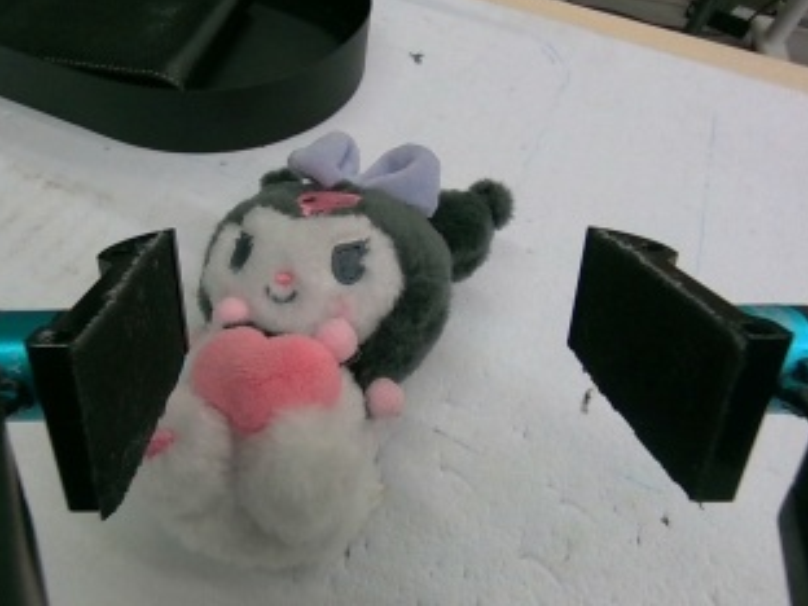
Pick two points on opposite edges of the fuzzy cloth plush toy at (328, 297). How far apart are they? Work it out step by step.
Actual size: about 11.6 cm
Opposite edges: (210, 553), (397, 149)
Size in the image = sqrt((397 - 210)^2 + (553 - 149)^2) = 445 px
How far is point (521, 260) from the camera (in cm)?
20.6
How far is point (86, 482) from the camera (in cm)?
7.5
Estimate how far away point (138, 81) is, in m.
0.24
